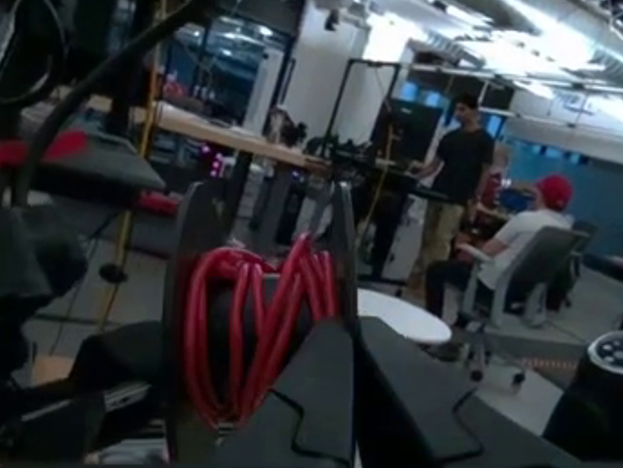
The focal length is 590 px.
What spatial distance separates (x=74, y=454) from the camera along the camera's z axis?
0.213 m

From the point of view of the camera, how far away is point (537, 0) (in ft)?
16.013

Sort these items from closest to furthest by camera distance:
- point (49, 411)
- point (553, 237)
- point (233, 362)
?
1. point (233, 362)
2. point (49, 411)
3. point (553, 237)

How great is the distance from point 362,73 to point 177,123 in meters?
3.000

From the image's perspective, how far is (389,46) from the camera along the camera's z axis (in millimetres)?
5425

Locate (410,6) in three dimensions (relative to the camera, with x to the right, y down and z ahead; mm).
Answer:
(890, -2049, 5340)

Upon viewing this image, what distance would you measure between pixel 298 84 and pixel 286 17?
61.6cm

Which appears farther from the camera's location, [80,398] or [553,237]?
[553,237]

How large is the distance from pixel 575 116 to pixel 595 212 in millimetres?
851

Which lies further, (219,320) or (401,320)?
(401,320)

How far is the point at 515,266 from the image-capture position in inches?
137.23

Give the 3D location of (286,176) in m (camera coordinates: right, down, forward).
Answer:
(-0.127, -0.283, 2.899)

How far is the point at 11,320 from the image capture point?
19.3 cm

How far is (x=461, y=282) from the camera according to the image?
3.744 meters

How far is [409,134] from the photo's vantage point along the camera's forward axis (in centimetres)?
420.5

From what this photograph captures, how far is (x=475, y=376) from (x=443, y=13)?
335.9 cm

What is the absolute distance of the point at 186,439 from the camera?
0.114 meters

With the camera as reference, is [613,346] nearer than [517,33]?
Yes

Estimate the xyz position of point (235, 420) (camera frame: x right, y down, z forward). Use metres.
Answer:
(-0.015, 0.038, 0.118)

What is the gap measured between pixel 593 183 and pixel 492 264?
1.947 metres

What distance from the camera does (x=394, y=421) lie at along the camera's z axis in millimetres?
73

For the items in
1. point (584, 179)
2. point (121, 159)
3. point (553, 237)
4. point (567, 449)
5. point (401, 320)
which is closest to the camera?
point (567, 449)

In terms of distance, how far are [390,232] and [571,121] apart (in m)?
2.041
